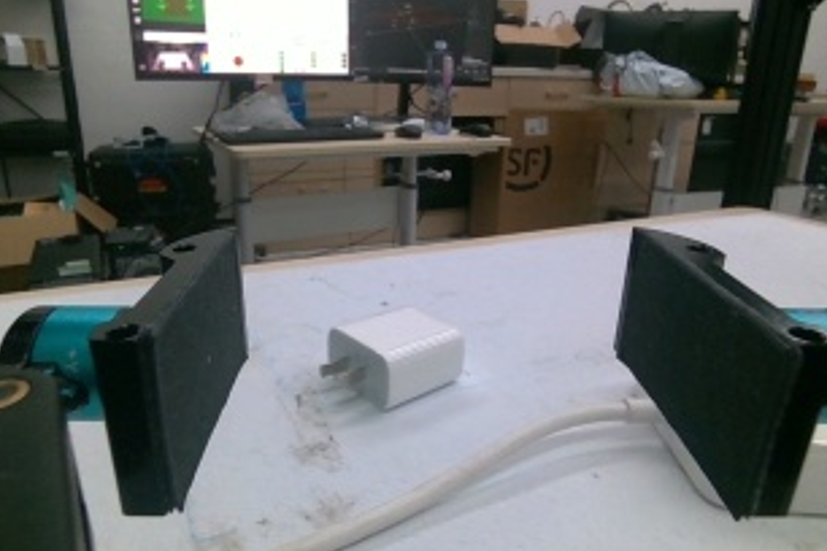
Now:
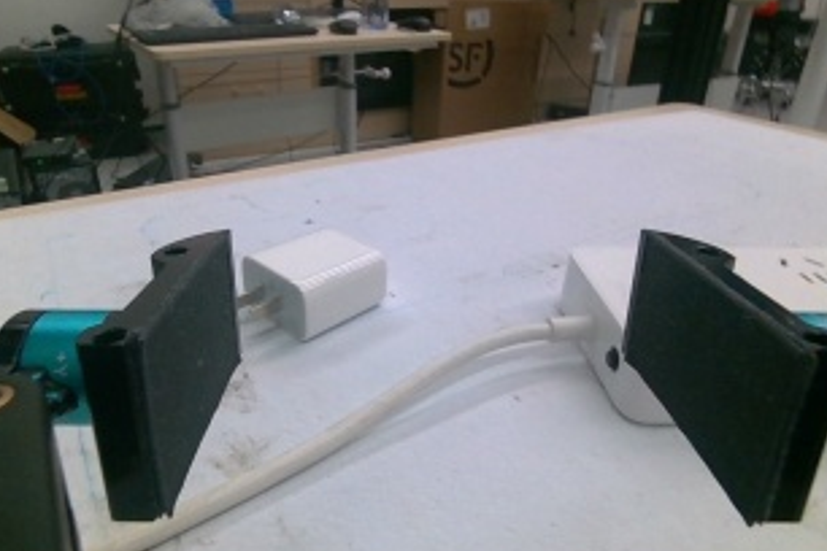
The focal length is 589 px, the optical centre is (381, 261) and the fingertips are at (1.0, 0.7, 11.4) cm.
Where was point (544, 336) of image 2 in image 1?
[620, 416]
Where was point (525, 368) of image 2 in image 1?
[604, 448]
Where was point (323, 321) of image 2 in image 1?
[404, 392]
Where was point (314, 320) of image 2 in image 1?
[396, 390]
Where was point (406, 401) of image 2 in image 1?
[487, 469]
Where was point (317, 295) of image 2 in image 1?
[400, 366]
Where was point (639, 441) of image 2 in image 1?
[724, 525]
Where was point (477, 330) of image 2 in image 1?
[552, 409]
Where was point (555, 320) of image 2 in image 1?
[630, 400]
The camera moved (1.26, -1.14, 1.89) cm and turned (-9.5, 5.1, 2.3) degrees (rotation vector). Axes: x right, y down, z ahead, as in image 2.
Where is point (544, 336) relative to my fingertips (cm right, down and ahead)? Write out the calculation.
In image 1: (620, 416)
Lens distortion: small
Corrected for the turn = (620, 416) rotated by (9.5, -5.1, -2.3) degrees = (559, 304)
Disparity in y = 304 − 336 = -32 px
Pixels from centre = 304 − 261 = 43 px
Depth = (focal length × move down − pixels from centre × move ahead) ÷ disparity = (589 × (-1.14) − 43 × 1.89) ÷ (-32) = (-671.46 − 81.27) ÷ (-32) = -752.73 ÷ (-32) = 23.5 cm
Right of the camera = (x − centre x) × depth ÷ focal length = (544 − 381) × 23.5 ÷ 589 = 6.5 cm
Down from the camera = (y − centre y) × depth ÷ focal length = (336 − 261) × 23.5 ÷ 589 = 3.0 cm
From the fingertips = (right, down, depth) − fingertips = (6.5, 3.0, 23.5) − (1.0, 0.7, 11.4) = (5.5, 2.3, 12.1) cm
Between the fingers? no
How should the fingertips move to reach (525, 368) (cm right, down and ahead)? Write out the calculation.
In image 1: (604, 448)
Lens distortion: small
Corrected for the turn = (604, 448) rotated by (9.5, -5.1, -2.3) degrees = (544, 334)
Disparity in y = 334 − 368 = -34 px
Pixels from centre = 334 − 261 = 73 px
Depth = (focal length × move down − pixels from centre × move ahead) ÷ disparity = (589 × (-1.14) − 73 × 1.89) ÷ (-34) = (-671.46 − 137.97) ÷ (-34) = -809.43 ÷ (-34) = 23.8 cm
Right of the camera = (x − centre x) × depth ÷ focal length = (525 − 381) × 23.8 ÷ 589 = 5.8 cm
Down from the camera = (y − centre y) × depth ÷ focal length = (368 − 261) × 23.8 ÷ 589 = 4.3 cm
From the fingertips = (right, down, depth) − fingertips = (5.8, 4.3, 23.8) − (1.0, 0.7, 11.4) = (4.8, 3.6, 12.4) cm
Between the fingers? no
